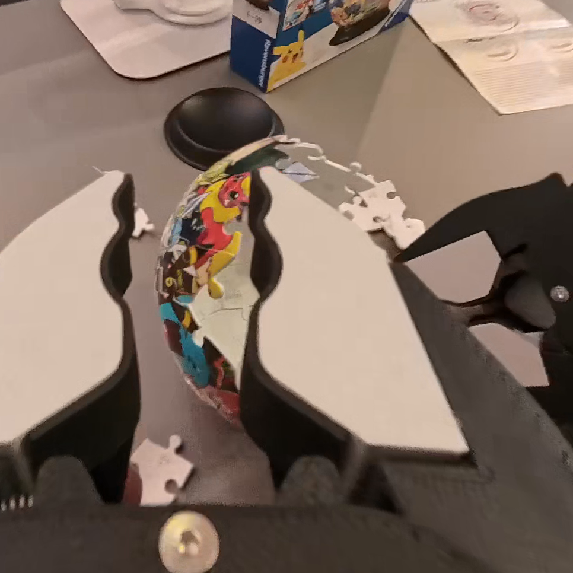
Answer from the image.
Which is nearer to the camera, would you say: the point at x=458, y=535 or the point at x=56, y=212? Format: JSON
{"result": "point at x=458, y=535"}
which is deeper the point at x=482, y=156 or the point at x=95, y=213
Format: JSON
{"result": "point at x=482, y=156"}
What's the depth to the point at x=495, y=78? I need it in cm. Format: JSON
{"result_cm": 43.3}
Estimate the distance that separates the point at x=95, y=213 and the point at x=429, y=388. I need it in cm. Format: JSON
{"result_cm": 7.2}
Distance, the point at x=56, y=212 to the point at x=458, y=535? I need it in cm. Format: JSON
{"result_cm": 8.8}
